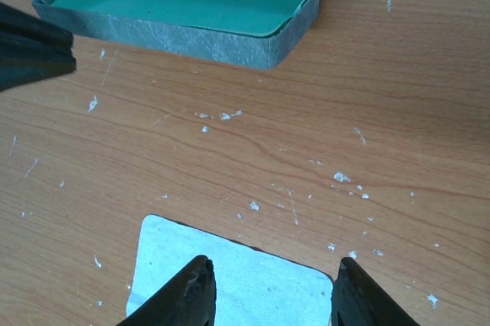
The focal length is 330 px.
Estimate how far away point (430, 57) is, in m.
0.17
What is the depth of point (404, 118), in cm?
17.5
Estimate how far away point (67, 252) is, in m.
0.26
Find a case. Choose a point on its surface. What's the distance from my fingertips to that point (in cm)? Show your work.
Where the fingertips would meet: at (274, 269), depth ≈ 9.6 cm
Case: at (234, 10), depth ≈ 18.9 cm
Forward = object depth - fingertip depth = 18.9 - 9.6 = 9.3 cm
Right of the fingertips ≈ -2.1 cm
Down from the fingertips ≈ -11.7 cm
Total distance = √(forward² + right² + down²) = √(9.3² + (-2.1)² + (-11.7)²) = 15.1 cm
